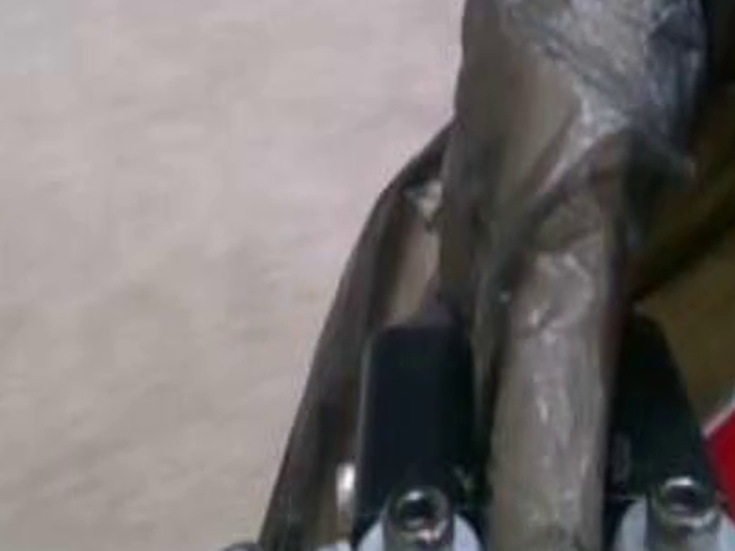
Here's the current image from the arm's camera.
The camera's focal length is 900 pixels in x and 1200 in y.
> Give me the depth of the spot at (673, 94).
roughly 126 mm
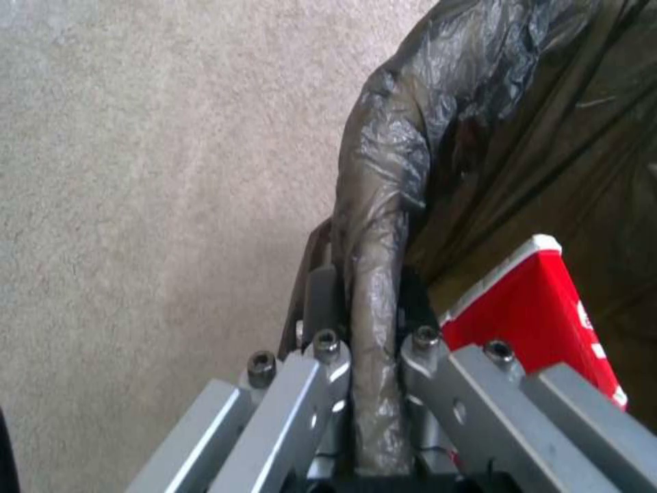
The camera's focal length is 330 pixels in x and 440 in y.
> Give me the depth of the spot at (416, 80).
roughly 133 mm
